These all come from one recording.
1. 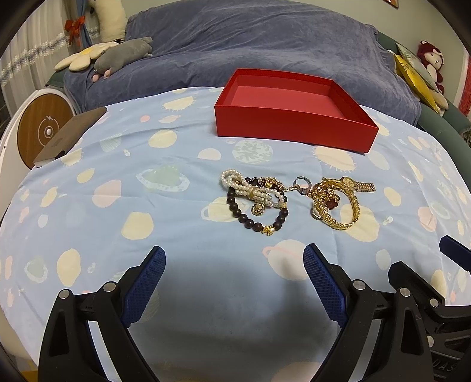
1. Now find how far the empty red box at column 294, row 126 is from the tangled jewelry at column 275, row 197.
Approx. 111 millimetres
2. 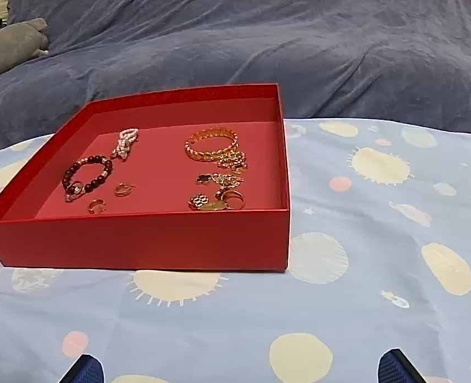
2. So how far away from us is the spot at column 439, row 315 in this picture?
Approx. 178 millimetres
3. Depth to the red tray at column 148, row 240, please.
Approx. 211 millimetres
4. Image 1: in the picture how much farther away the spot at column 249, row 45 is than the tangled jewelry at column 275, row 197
Approx. 676 millimetres
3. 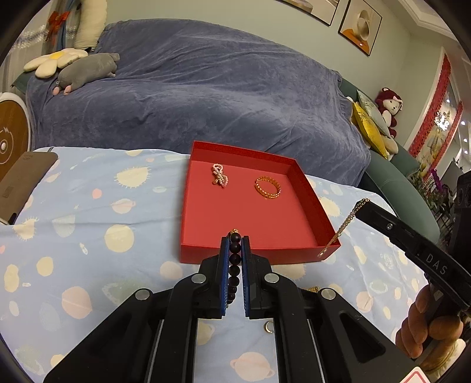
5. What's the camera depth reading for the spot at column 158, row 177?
Approx. 317 millimetres
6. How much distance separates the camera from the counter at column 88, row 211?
Approx. 216 millimetres
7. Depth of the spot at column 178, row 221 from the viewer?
Approx. 266 millimetres
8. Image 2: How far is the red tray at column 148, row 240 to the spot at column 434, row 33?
Approx. 1173 millimetres
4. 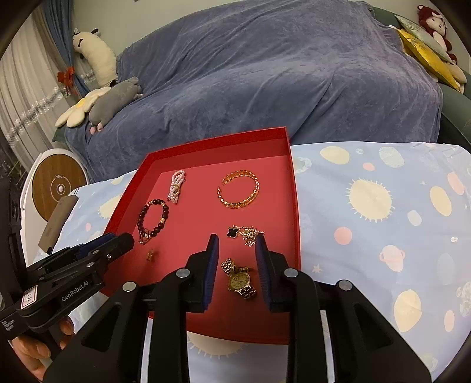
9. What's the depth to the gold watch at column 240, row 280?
Approx. 153 millimetres
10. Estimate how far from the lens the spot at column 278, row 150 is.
Approx. 257 millimetres
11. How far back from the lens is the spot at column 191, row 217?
Approx. 237 millimetres
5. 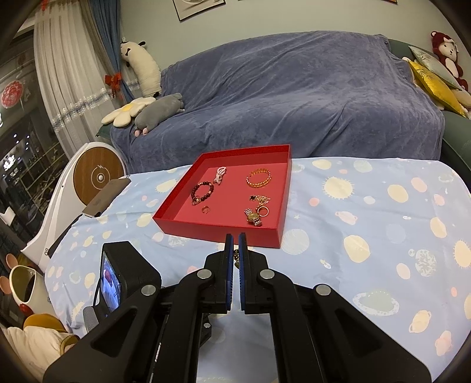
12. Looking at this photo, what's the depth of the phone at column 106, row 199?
Approx. 539 millimetres
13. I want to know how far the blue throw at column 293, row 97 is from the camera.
Approx. 872 millimetres
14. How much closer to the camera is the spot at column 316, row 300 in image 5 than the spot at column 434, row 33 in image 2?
868 millimetres
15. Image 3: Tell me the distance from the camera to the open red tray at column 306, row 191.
Approx. 362 millimetres
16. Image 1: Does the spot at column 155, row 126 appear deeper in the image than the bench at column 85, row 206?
Yes
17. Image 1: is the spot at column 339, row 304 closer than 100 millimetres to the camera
Yes
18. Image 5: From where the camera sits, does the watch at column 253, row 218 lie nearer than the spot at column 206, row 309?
No
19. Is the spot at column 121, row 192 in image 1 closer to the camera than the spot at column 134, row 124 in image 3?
Yes
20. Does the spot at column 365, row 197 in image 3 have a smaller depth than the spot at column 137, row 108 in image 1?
No
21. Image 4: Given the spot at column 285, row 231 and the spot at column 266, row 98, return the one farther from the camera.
The spot at column 266, row 98
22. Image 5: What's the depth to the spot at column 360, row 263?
Approx. 197 millimetres
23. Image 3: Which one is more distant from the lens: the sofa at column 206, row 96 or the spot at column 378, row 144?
The spot at column 378, row 144
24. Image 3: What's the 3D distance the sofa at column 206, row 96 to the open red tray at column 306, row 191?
Approx. 672 millimetres
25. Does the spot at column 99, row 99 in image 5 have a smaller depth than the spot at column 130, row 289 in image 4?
No
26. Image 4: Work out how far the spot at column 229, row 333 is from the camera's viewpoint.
Approx. 131 millimetres
